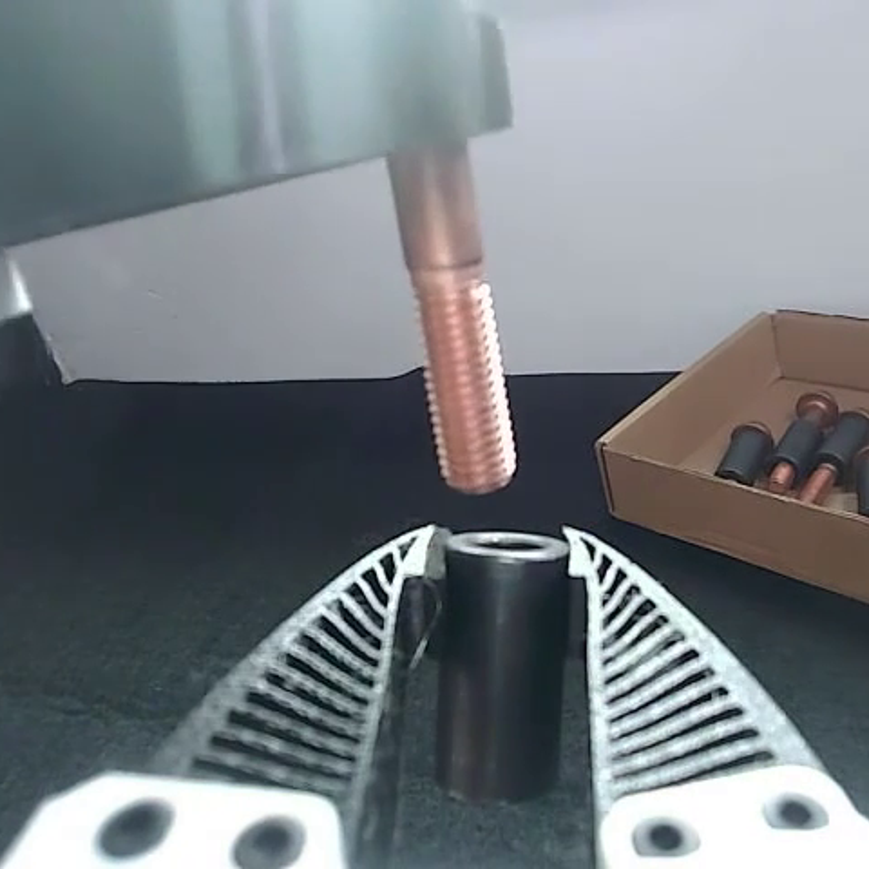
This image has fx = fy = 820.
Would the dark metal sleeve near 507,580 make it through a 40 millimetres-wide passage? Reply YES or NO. YES
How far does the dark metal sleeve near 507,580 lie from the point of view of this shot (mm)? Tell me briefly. The camera sees the dark metal sleeve near 507,580 at a depth of 121 millimetres.
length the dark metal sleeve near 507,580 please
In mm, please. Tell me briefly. In real life, the dark metal sleeve near 507,580 is about 40 millimetres long.
